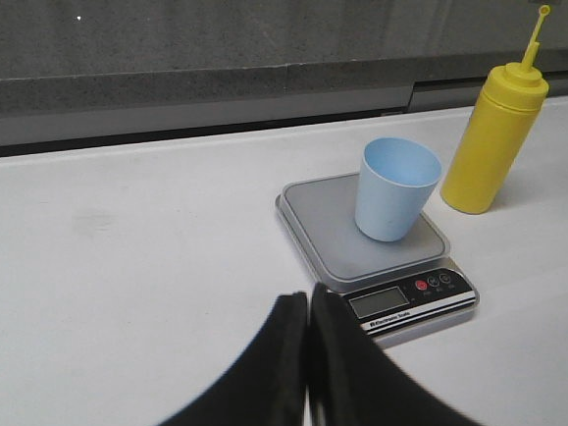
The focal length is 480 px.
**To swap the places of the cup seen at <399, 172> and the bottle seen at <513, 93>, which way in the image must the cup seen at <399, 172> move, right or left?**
right

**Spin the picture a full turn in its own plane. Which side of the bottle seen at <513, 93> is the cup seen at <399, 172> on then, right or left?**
left

